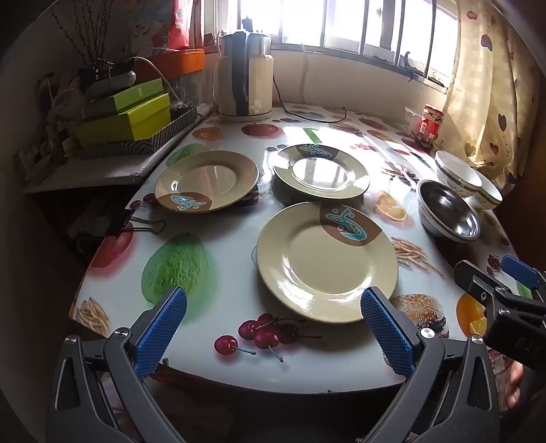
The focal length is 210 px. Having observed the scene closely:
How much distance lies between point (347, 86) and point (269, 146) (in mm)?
478

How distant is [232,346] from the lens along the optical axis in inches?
5.95

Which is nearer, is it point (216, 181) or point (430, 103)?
point (216, 181)

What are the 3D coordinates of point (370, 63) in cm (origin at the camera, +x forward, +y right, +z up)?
(49.5, 34.2, 57.4)

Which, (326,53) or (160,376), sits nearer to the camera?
(160,376)

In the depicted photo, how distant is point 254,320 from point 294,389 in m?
0.069

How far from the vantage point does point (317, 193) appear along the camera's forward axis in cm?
26.5

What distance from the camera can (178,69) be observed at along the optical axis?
1.353 ft

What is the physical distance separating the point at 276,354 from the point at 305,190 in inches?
7.59

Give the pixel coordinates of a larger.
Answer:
[457, 172]

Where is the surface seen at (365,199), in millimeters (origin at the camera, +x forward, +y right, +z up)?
(282, 137, 43)

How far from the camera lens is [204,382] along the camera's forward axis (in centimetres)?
12.9

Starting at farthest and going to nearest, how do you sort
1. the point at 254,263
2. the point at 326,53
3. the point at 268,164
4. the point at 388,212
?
1. the point at 326,53
2. the point at 268,164
3. the point at 388,212
4. the point at 254,263

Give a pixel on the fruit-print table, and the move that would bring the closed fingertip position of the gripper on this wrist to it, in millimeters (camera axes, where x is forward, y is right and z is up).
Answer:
[218, 300], offset (49, -48, -31)

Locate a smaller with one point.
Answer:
(488, 196)

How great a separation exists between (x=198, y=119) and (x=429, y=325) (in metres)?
0.695

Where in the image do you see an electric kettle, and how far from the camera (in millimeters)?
[244, 75], 347 millimeters

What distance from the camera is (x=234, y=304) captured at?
0.177 meters

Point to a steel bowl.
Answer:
(447, 213)

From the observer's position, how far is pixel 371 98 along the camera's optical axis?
0.591 m

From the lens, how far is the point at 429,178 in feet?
1.138

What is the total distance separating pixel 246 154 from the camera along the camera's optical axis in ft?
1.159
